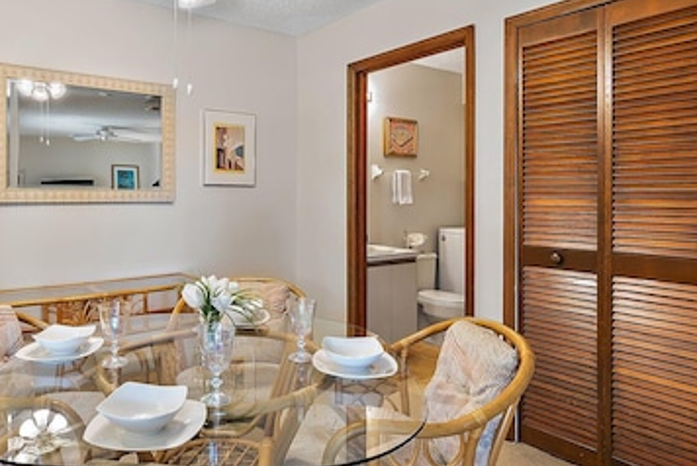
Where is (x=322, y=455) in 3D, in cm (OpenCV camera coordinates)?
(-8, 53, 135)

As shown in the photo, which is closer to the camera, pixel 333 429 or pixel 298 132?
pixel 333 429

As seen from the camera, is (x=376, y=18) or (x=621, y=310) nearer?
(x=621, y=310)

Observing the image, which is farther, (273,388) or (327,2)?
(327,2)

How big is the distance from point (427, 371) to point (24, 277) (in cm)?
261

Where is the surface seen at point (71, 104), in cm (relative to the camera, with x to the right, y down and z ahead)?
(-165, -76, 297)

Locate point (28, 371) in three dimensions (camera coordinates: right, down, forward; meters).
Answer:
(-1.05, 0.45, 1.67)

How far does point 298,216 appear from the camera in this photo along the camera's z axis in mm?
4214

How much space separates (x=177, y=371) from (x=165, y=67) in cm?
236

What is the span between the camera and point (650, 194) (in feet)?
8.18

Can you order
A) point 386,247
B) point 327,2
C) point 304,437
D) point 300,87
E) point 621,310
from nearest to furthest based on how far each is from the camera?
1. point 304,437
2. point 621,310
3. point 327,2
4. point 300,87
5. point 386,247

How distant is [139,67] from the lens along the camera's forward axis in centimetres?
328

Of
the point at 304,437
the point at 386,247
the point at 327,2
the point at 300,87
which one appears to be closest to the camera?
the point at 304,437

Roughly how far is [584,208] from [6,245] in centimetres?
297

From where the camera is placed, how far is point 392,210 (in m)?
5.09

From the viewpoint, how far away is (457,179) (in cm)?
568

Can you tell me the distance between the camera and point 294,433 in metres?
1.45

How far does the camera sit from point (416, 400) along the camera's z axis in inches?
72.6

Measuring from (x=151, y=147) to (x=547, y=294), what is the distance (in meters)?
2.42

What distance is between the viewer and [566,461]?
2819 millimetres

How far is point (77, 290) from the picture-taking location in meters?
2.93

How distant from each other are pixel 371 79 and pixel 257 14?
1.48 metres

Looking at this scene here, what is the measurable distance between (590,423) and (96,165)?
9.54 feet
